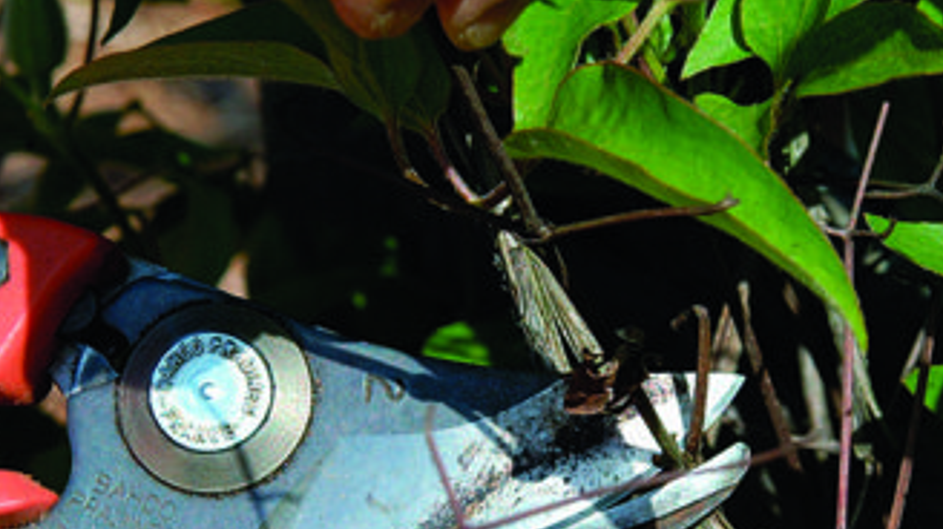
**Checking: how far is the pruning shears from my camera right now? No need to be exact. Reply in plain English.**
Looks like 34cm.

**What's the distance to the curved blade at pixel column 478, row 481 from the camera position? No need to be exact. Reply in plain English.**
Maybe 34cm.

